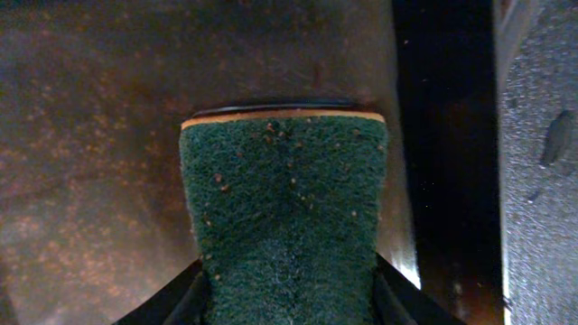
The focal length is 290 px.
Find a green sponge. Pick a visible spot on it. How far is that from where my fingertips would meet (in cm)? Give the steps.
Where the fingertips would meet: at (288, 267), depth ≈ 9.5 cm
Green sponge: at (284, 175), depth ≈ 7.5 cm
Forward = object depth - fingertip depth = 7.5 - 9.5 = -2.0 cm
Right of the fingertips ≈ -0.1 cm
Down from the fingertips ≈ -3.1 cm
Straight-line distance = √(forward² + right² + down²) = √((-2.0)² + (-0.1)² + (-3.1)²) = 3.7 cm
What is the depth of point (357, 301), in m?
0.071
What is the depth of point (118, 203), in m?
0.100
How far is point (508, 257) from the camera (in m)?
0.110
